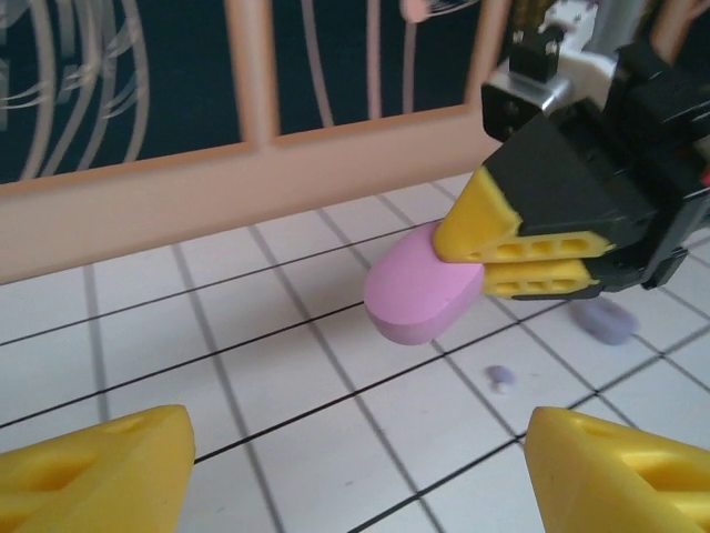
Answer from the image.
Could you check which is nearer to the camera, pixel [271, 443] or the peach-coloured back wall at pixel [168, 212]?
Pixel [271, 443].
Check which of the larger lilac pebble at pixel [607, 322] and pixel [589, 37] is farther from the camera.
The larger lilac pebble at pixel [607, 322].
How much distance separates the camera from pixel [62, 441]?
Approx. 7.2 cm.
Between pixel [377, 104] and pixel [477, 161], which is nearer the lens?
Pixel [377, 104].
